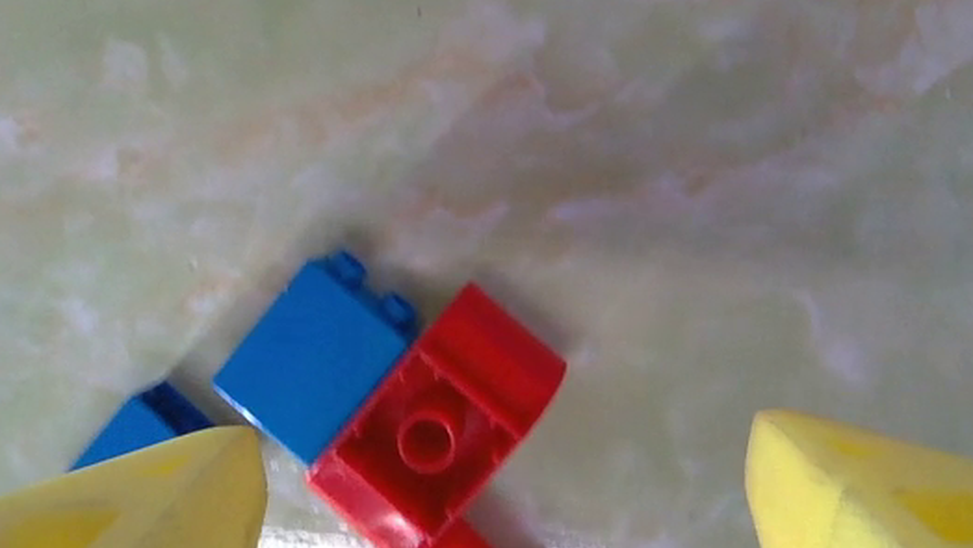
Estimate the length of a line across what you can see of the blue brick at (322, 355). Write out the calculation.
Physical span ~ 3.1 cm
Opposite edges: (267, 311), (369, 394)
Span in pixels = sqrt((369 - 267)**2 + (394 - 311)**2) = 132 px
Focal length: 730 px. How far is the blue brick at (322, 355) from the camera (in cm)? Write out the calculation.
Distance from the camera = focal length * physical span / span in pixels = 730 * 3.1 / 132 = 17.1 cm
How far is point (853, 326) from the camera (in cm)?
17.9
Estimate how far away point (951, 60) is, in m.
0.180
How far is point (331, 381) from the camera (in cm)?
16.9
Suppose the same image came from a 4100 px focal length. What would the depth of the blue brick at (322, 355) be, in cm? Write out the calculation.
Distance from the camera = focal length * physical span / span in pixels = 4100 * 3.1 / 132 = 96.3 cm
